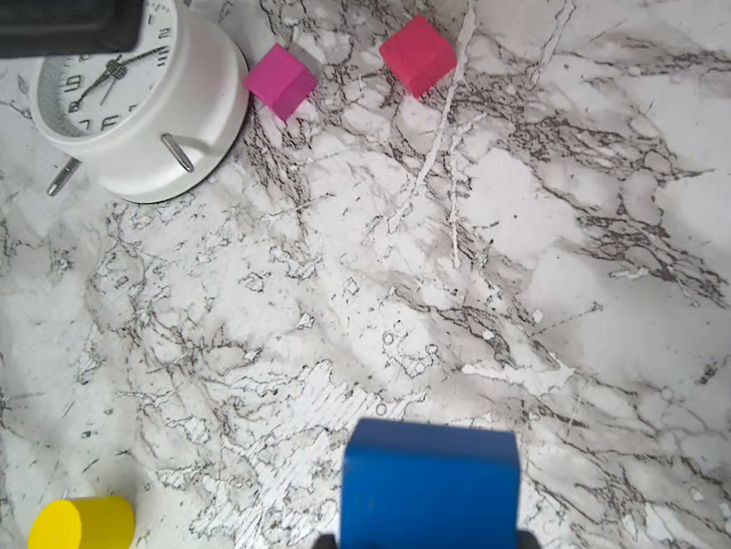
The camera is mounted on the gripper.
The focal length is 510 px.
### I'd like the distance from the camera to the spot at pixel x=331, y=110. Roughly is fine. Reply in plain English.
From the viewpoint of this photo, the spot at pixel x=331, y=110 is 30cm away.

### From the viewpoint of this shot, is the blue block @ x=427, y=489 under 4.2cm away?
No

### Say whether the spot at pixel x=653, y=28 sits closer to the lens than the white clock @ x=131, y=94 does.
Yes

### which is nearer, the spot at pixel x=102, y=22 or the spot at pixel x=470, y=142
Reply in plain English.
The nearer to the camera, of the spot at pixel x=102, y=22 and the spot at pixel x=470, y=142, is the spot at pixel x=102, y=22.

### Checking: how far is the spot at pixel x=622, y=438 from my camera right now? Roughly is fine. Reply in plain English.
The depth of the spot at pixel x=622, y=438 is 19cm.

